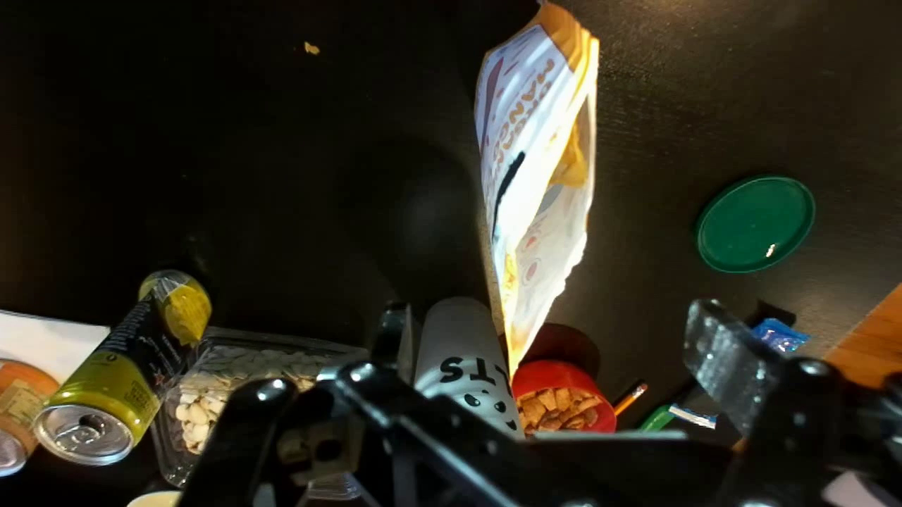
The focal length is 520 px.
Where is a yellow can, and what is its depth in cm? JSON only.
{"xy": [95, 417], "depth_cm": 31.1}
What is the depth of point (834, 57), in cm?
33.9
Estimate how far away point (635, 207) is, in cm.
40.1
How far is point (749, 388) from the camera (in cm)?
12.8
